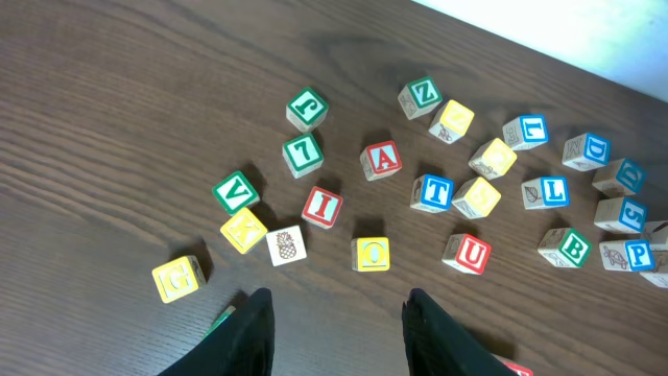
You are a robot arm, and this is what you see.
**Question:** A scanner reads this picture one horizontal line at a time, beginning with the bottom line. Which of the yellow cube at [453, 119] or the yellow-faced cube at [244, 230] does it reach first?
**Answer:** the yellow-faced cube

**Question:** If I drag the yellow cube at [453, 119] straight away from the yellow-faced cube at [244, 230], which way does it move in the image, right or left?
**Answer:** right

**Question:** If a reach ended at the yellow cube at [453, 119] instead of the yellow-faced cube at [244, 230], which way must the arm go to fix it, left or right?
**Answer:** left

